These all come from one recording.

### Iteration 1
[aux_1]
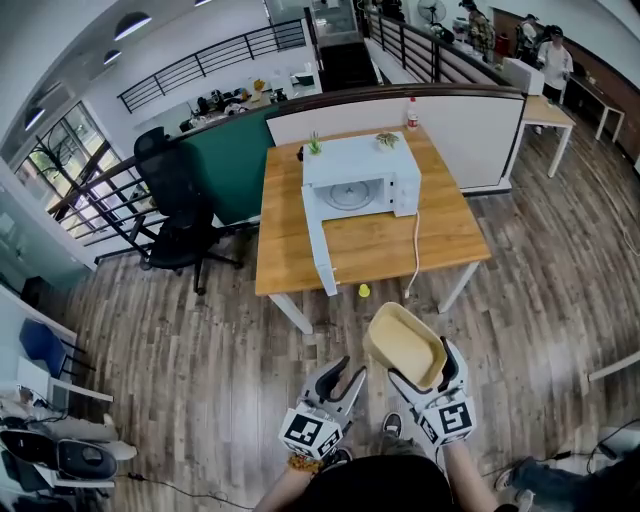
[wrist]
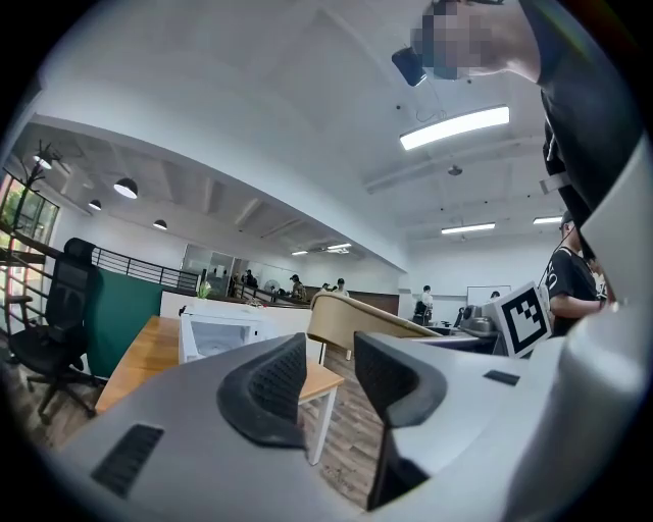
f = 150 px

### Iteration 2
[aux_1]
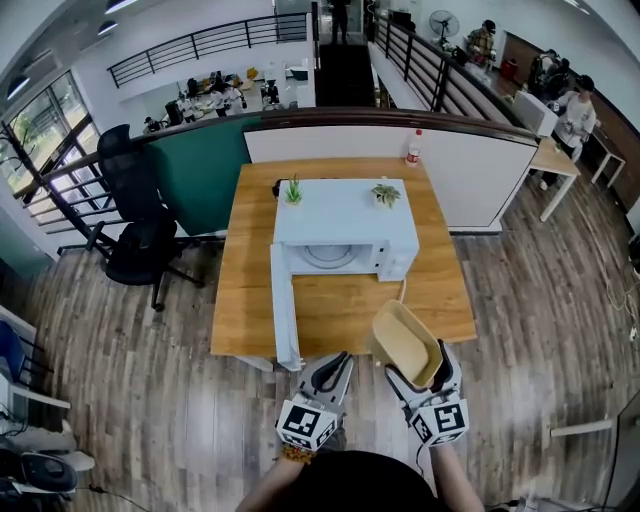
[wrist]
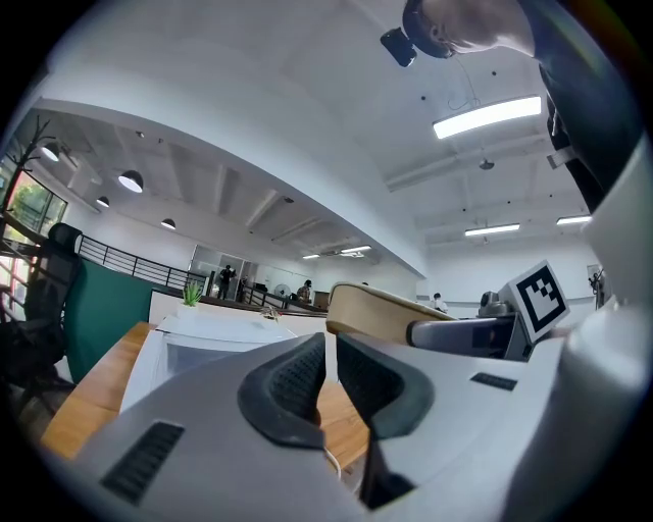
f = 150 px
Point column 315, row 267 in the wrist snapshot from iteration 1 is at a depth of 6.51 m.
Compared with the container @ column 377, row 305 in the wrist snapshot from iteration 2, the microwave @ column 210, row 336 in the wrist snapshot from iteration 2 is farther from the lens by 0.18 m.
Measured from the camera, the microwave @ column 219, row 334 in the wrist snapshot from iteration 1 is 0.75 m away.
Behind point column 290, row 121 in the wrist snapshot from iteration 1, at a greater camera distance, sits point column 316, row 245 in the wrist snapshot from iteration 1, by 4.10 m.
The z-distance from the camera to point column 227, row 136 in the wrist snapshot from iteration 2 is 0.97 m.
